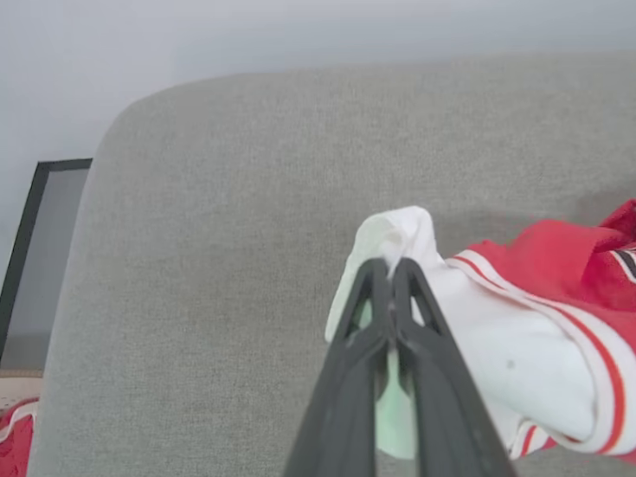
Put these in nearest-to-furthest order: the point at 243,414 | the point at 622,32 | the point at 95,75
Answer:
the point at 243,414, the point at 622,32, the point at 95,75

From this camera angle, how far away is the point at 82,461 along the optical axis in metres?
0.328

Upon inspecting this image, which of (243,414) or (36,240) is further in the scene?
(36,240)

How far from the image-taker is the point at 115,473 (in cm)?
32.1

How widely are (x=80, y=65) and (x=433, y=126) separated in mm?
473

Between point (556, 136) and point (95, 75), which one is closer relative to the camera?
point (556, 136)

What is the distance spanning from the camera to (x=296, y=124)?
403 mm

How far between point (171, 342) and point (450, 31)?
1.374 ft

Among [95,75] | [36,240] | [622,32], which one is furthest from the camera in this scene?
[36,240]

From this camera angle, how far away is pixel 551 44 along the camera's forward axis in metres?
0.443

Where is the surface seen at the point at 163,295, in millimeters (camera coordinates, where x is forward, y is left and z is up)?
(364, 120, -44)

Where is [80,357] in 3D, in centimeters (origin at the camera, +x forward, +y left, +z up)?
(36.0, 17.8, -9.0)

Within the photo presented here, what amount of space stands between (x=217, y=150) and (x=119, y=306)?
0.509 ft

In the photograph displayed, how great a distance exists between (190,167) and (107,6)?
0.237 meters

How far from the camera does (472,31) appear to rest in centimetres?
44.5

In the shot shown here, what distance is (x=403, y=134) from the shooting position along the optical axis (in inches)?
14.86

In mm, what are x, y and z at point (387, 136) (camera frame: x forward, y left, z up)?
(380, -63, 94)

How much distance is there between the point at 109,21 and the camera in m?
0.503

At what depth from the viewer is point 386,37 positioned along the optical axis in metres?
0.472

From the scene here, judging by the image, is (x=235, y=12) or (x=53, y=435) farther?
(x=235, y=12)

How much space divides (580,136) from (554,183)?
0.200 feet

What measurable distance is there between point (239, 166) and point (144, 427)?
0.215m

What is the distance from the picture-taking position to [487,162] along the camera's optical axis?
35.2 cm
